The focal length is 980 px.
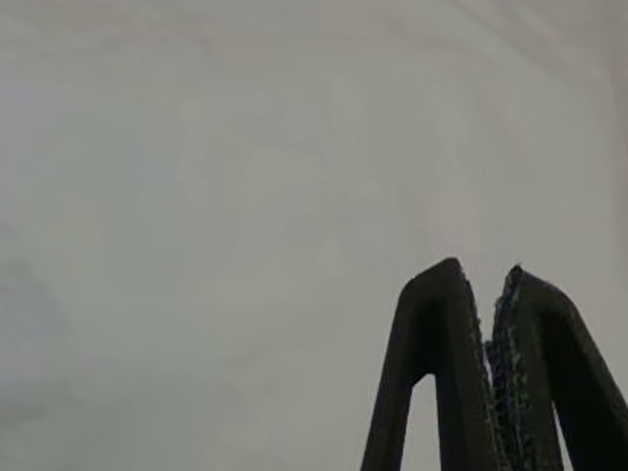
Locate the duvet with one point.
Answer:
(49, 249)

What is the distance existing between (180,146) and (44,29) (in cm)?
12.9

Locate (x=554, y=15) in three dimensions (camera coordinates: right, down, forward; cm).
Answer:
(15.4, -13.9, 63.3)

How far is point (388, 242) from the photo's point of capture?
427mm

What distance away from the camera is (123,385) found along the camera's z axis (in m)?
0.40

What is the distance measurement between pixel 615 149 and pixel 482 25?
12.9 cm

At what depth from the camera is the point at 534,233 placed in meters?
0.43

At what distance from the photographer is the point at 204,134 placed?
1.538 feet

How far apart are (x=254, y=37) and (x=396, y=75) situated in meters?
0.08

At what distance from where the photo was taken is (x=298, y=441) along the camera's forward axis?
380 millimetres

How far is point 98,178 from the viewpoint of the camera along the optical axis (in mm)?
451

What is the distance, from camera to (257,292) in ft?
1.36

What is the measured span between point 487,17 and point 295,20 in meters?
0.12

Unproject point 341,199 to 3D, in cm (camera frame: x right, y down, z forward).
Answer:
(1.3, -1.5, 44.3)

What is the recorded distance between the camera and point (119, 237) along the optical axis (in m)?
0.43
